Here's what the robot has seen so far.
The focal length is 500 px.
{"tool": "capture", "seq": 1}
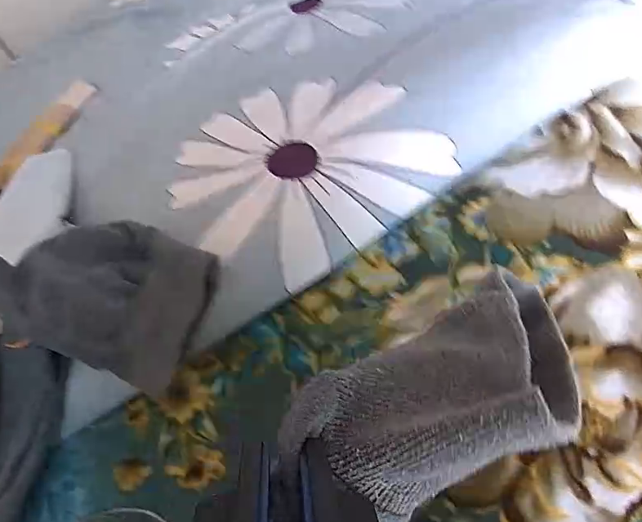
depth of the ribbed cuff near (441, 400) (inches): 5.1
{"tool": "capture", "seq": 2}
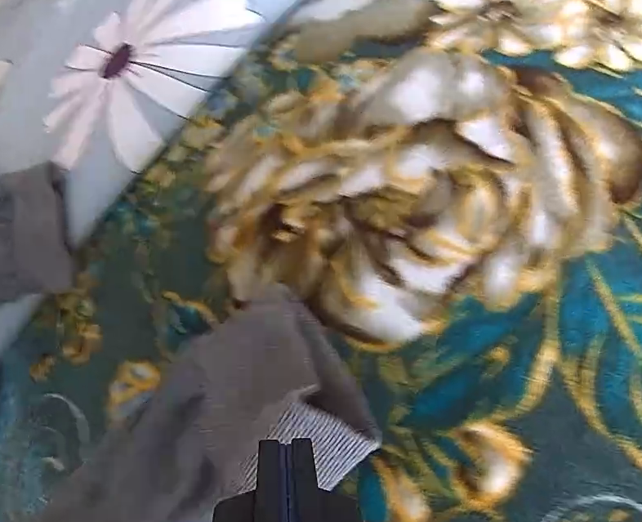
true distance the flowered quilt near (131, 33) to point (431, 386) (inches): 13.8
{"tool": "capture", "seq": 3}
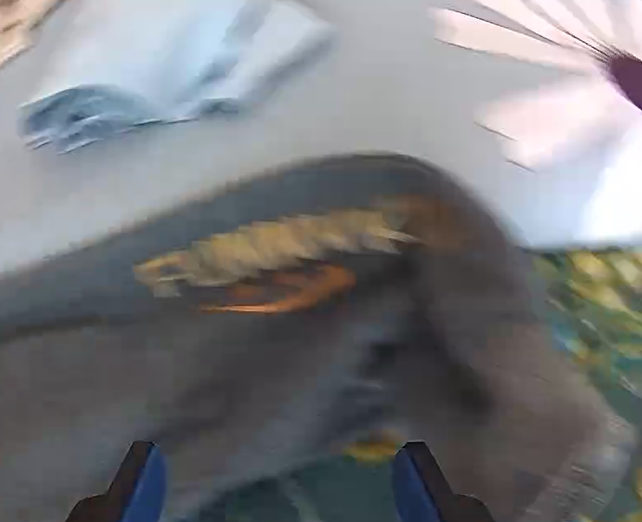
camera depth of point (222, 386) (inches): 8.2
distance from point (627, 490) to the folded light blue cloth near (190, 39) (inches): 11.3
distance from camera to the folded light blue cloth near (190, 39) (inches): 8.8
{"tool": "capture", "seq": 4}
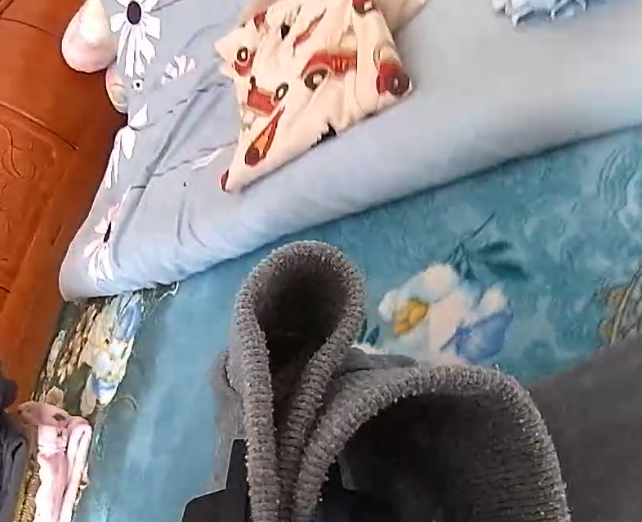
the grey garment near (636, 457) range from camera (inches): 6.0
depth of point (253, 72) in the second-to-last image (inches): 9.1
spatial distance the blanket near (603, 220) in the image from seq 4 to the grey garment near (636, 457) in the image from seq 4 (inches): 5.7
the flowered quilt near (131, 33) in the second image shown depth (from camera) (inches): 14.2
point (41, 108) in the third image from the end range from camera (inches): 16.8
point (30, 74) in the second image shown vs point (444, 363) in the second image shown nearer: point (444, 363) in the second image shown
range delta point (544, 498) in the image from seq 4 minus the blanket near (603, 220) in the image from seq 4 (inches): -5.9
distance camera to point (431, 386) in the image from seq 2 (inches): 7.9
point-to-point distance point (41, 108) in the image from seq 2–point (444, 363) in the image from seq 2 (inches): 17.3
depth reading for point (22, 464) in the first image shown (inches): 11.8
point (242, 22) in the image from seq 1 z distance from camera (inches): 21.2
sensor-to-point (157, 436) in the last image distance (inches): 19.1
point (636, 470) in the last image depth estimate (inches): 5.9
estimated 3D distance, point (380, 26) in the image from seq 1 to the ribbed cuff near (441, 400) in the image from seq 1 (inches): 15.7
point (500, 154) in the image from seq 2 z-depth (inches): 8.9
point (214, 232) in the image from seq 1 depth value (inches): 13.8
